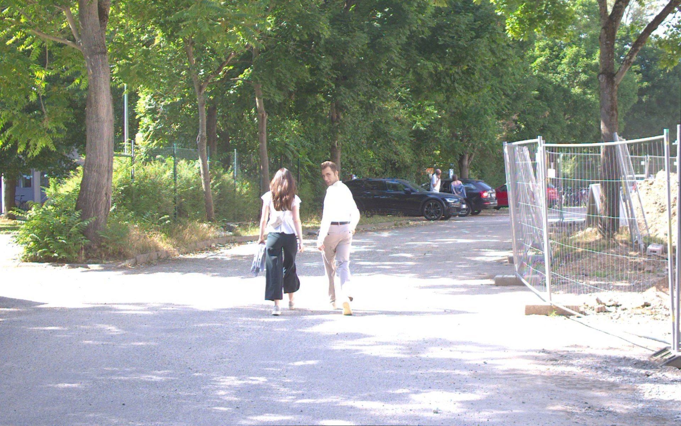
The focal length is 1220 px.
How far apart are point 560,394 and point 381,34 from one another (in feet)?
77.2

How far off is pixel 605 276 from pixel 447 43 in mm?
16625

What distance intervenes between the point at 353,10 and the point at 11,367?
22551mm

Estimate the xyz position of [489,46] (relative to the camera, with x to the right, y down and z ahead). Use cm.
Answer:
(415, -441, 3332)

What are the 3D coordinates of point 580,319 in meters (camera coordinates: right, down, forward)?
(2.70, 1.23, 13.52)

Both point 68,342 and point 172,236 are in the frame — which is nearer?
point 68,342

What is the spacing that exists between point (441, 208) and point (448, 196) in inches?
19.1

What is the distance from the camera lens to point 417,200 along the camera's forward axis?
139ft

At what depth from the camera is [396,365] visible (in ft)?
33.9

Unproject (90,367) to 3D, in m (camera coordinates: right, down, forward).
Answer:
(-2.07, 1.31, 10.13)

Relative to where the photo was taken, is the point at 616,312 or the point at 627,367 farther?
the point at 616,312

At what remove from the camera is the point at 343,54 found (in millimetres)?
31424

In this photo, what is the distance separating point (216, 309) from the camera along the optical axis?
1448 centimetres

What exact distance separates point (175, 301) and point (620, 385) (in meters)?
7.18

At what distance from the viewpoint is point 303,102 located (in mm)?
35576

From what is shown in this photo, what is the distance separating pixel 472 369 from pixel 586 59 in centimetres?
6117

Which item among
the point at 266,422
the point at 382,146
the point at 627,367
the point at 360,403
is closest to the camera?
the point at 266,422

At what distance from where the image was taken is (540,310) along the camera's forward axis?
1366 centimetres

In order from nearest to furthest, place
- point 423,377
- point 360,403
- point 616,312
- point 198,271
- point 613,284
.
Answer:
point 360,403 < point 423,377 < point 616,312 < point 613,284 < point 198,271

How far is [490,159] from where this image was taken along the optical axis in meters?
64.6

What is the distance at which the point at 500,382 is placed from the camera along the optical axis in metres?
9.46

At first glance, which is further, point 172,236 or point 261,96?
point 261,96

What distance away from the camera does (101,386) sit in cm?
912
